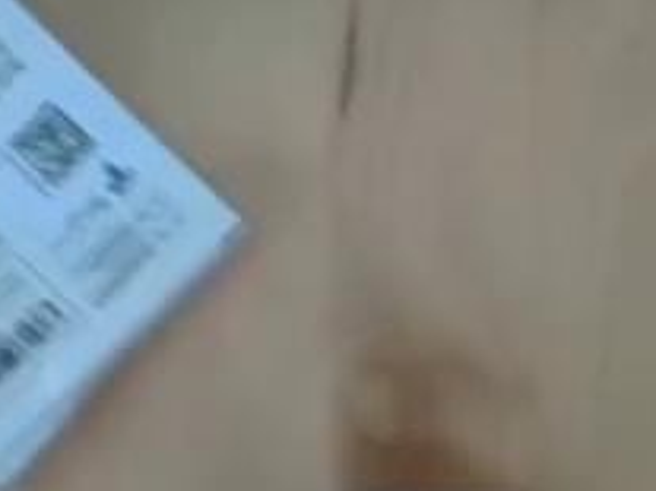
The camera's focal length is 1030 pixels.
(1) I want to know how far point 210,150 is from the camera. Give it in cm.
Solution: 23.3 cm from the camera.
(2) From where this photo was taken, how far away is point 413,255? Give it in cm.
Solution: I'd say 22.8 cm.
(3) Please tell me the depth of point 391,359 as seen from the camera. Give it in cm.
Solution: About 22.5 cm.
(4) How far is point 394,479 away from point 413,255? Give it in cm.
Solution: Straight line: 5.0 cm.
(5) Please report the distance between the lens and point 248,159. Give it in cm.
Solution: It's 23.3 cm away.
